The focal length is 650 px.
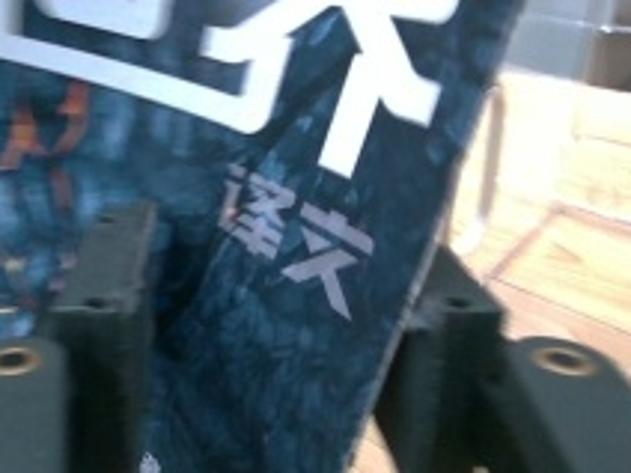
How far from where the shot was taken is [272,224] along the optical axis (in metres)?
0.105

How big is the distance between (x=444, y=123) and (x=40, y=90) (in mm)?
78

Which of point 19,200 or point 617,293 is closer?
point 19,200

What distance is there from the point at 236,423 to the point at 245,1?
2.80 inches

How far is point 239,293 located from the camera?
0.111m

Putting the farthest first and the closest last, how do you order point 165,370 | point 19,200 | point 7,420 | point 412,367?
point 19,200 → point 165,370 → point 412,367 → point 7,420

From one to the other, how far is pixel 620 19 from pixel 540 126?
60 mm

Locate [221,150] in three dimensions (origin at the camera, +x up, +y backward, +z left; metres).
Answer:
(0.015, -0.111, 0.016)

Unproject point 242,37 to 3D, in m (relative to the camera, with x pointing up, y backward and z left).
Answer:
(0.032, -0.103, 0.012)

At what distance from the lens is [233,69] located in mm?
106

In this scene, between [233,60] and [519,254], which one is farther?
[519,254]

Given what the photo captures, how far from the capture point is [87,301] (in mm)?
72

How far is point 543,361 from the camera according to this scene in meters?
0.077

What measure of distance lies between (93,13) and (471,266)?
0.260 m

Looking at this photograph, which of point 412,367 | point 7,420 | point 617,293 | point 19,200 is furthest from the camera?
point 617,293

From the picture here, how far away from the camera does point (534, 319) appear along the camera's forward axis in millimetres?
306

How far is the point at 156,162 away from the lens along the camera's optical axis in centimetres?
11.2

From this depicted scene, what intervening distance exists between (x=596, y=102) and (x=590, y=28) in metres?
0.171

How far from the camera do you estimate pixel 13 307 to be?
0.131 meters

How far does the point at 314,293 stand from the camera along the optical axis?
10.1 cm

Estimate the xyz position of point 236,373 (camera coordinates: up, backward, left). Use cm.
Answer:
(-2.4, -11.3, 1.4)

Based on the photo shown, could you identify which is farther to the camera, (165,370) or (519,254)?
(519,254)

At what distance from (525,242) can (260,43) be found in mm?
284
